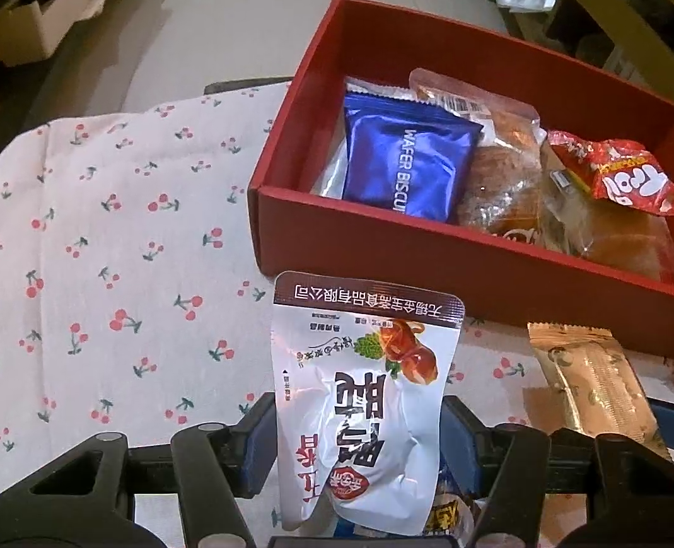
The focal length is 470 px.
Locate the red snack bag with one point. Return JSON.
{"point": [630, 174]}
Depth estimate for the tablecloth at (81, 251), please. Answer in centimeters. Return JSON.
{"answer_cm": 24.4}
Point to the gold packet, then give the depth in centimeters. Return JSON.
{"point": [592, 384], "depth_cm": 16.9}
